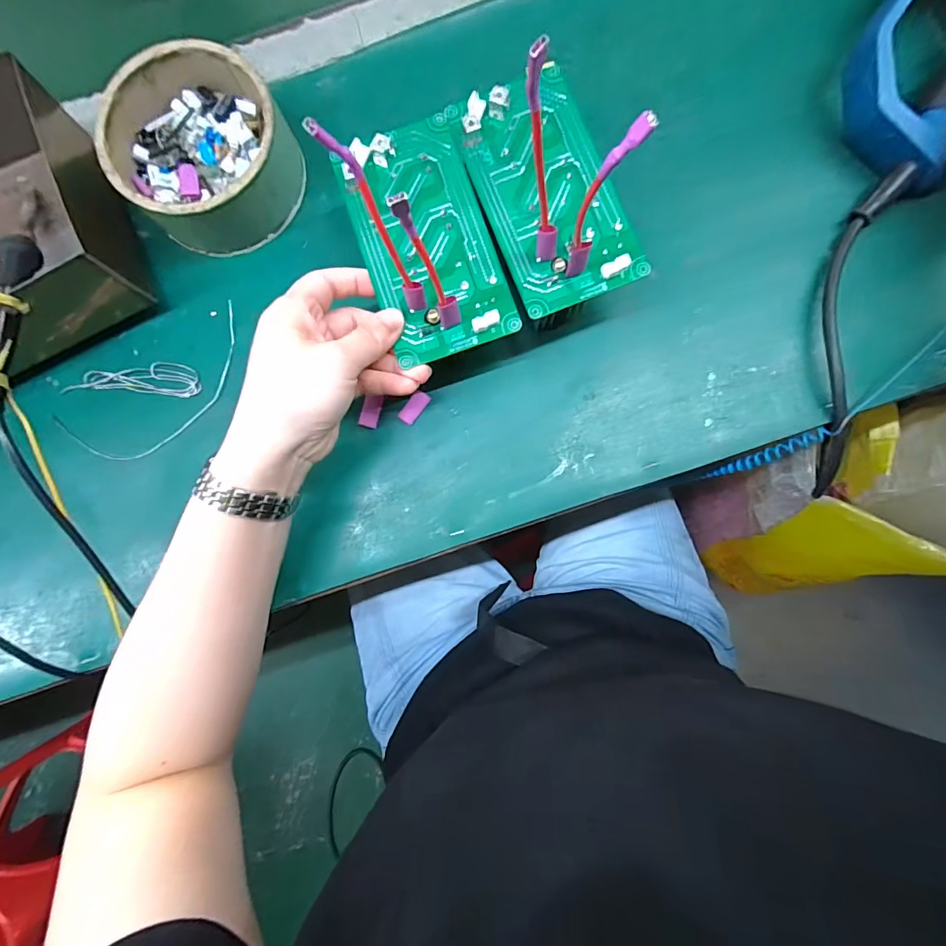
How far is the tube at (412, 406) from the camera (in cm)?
32.5
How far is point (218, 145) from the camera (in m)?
0.300
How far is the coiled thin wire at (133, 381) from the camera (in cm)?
33.9
